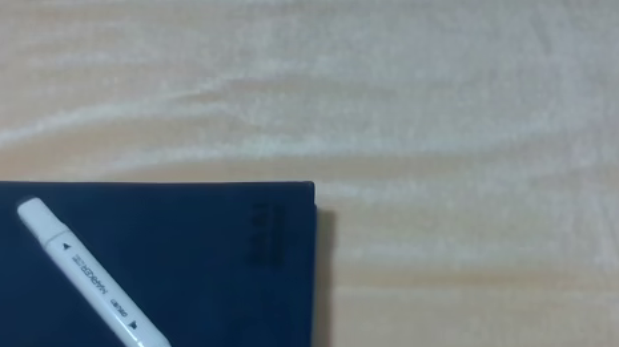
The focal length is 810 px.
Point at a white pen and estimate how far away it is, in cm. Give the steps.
Position in the image: (87, 275)
Edges: (99, 312), (123, 291)
Size in the image = sqrt((123 - 99)**2 + (312 - 291)**2) = 32 px
Physical size ~ 1.4 cm
Depth = focal length * physical size / size in the image = 810 * 1.4 / 32 = 35.4 cm
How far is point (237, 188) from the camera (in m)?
0.444
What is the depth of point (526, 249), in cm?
44.3
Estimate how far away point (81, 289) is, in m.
0.392
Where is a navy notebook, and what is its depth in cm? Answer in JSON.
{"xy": [214, 258], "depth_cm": 41.6}
